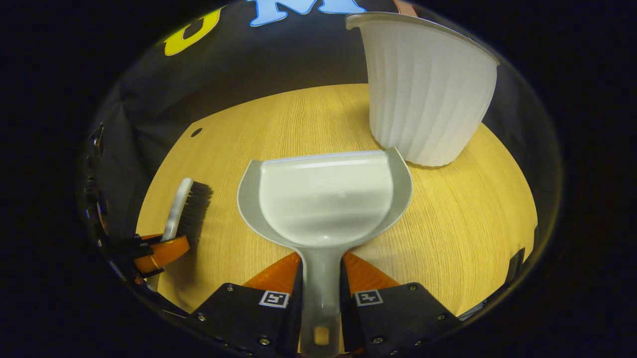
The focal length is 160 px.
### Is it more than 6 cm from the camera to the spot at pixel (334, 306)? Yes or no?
Yes

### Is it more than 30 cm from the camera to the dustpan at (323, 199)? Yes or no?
No

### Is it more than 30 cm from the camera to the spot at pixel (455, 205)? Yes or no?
No

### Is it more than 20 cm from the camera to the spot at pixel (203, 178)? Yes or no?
Yes

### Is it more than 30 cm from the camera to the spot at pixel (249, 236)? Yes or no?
No

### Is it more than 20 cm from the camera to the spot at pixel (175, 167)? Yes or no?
Yes

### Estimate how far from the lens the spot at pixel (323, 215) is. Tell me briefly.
Roughly 17.5 cm from the viewpoint.

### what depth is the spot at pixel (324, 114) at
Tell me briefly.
The camera is 30.5 cm from the spot at pixel (324, 114).

